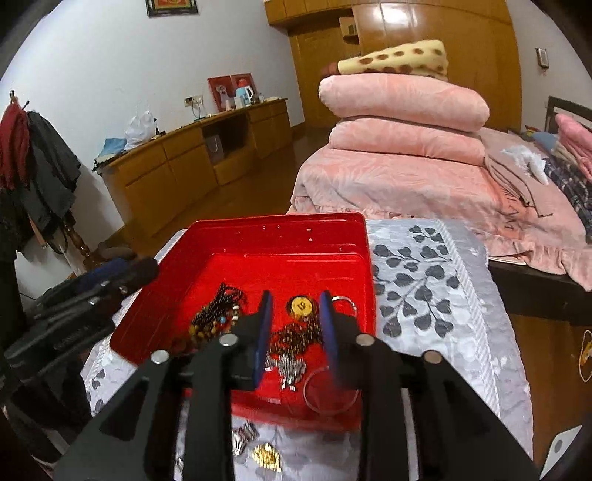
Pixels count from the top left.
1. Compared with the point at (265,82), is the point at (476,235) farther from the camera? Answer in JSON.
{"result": false}
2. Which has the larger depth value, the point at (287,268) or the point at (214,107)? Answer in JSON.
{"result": "point at (214,107)"}
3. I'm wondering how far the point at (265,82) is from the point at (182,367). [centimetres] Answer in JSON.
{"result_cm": 345.4}
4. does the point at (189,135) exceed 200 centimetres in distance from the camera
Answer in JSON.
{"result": false}
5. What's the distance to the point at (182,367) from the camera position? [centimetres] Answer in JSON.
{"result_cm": 6.1}
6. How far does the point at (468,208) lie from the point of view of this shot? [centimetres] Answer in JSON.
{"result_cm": 51.4}
